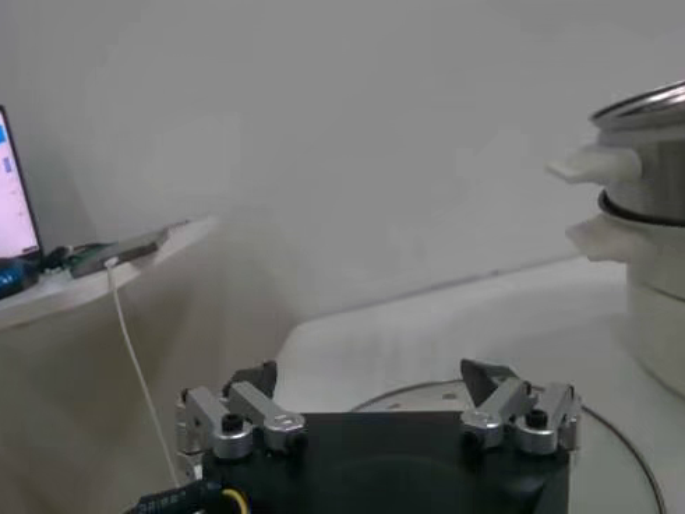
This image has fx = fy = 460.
I'd like the distance from the camera to the spot at (x=55, y=433). [m] Round it.
The depth is 0.97 m.
I'd like the distance from the camera to the spot at (x=288, y=387). [m] Round it.
The depth is 0.54 m.
I'd like the distance from the camera to the spot at (x=70, y=370). [m] Round it.
The depth is 0.92 m.
